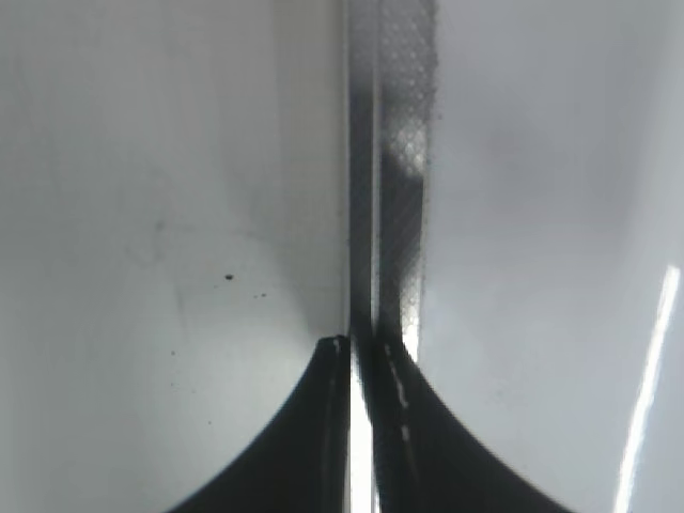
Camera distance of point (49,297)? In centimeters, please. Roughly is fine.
About 12 centimeters from the camera.
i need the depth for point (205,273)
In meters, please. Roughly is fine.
The depth is 0.12 meters.
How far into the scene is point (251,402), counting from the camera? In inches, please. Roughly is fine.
5 inches from the camera.
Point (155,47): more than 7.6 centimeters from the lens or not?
Yes.
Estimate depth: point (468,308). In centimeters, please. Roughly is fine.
That's 12 centimeters.
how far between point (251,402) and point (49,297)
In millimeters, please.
53 millimeters or so.
